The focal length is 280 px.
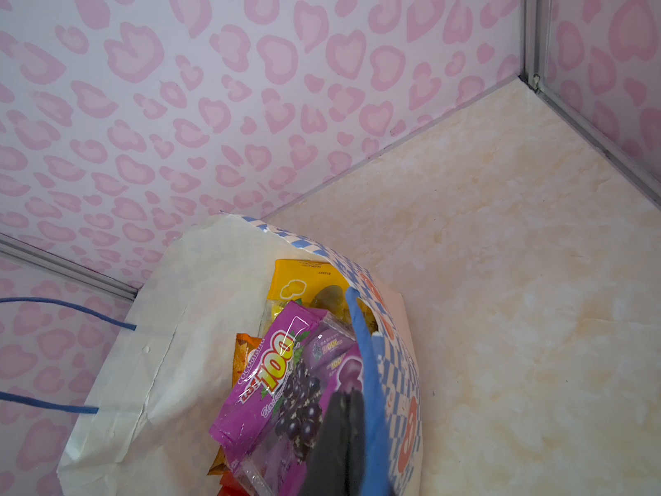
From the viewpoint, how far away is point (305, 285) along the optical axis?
29.9 cm

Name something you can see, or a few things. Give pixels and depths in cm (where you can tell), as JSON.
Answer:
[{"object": "purple packet", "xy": [277, 377], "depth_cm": 23.7}, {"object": "blue cord handle", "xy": [362, 343]}]

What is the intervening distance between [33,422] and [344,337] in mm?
875

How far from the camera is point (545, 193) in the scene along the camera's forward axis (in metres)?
0.38

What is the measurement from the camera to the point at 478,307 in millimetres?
361

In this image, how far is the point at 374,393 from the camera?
0.09m

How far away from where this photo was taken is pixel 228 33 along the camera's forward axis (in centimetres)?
45.7

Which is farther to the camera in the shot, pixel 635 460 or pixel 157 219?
pixel 157 219

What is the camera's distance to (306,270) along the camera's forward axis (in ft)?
0.99

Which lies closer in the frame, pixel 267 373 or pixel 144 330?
pixel 267 373

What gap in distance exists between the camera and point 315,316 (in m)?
0.24

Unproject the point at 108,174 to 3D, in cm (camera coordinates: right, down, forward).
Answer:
(-47.8, -14.8, 62.4)

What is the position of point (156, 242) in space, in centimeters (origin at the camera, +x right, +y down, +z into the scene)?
(-47.3, -1.4, 78.4)

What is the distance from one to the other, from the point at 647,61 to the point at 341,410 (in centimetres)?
52.6

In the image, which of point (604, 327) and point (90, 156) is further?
point (90, 156)

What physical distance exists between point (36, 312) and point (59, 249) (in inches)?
6.09

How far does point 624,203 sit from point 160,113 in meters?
0.74

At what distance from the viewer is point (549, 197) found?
378 millimetres
